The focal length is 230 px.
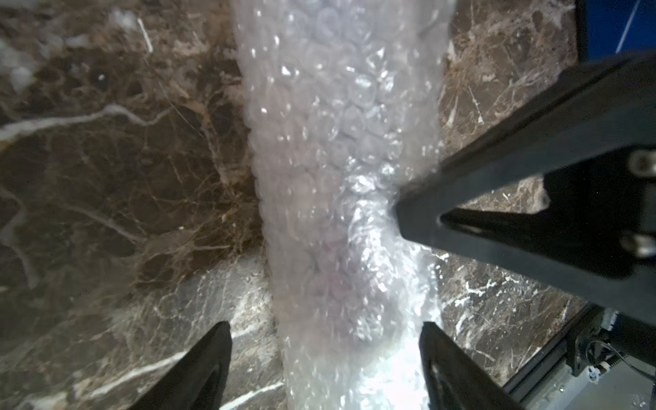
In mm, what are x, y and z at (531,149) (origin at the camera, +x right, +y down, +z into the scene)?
(56, -14, 62)

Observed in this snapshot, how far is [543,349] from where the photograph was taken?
29.8 cm

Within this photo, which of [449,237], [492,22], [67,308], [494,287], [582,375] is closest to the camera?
[449,237]

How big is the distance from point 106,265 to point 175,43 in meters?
0.103

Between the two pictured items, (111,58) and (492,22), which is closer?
(111,58)

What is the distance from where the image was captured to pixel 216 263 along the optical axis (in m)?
0.126

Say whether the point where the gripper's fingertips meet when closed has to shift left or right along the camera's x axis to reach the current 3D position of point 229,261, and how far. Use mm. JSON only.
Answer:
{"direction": "left", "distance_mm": 54}

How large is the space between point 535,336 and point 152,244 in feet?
1.352

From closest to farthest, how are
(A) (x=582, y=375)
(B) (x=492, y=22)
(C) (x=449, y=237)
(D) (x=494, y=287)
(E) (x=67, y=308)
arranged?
(C) (x=449, y=237) → (E) (x=67, y=308) → (B) (x=492, y=22) → (D) (x=494, y=287) → (A) (x=582, y=375)

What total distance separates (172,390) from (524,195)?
30.5cm

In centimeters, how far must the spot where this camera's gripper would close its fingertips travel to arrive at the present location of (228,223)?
7.4

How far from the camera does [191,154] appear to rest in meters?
0.115

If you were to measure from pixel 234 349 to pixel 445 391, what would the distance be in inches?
4.46

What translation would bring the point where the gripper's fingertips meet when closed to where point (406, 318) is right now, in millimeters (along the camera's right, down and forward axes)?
(38, -1, 11)

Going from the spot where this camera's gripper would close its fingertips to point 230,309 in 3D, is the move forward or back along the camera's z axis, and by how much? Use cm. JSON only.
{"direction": "forward", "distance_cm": 3.7}

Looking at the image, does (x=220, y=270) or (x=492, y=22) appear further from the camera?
(x=492, y=22)

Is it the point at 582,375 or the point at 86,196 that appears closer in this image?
the point at 86,196

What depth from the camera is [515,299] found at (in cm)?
25.4

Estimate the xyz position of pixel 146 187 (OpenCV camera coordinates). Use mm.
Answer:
(-86, -8, 110)

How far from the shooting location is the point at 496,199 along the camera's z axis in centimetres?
21.7

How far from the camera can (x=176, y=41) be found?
4.20 inches

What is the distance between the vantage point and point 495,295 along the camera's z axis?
9.37 inches

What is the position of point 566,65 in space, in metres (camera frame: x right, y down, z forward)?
(0.246, -0.133, 0.233)

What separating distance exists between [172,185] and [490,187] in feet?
0.441

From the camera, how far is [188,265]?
0.398 ft

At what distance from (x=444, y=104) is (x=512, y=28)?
0.324ft

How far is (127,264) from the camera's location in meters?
0.111
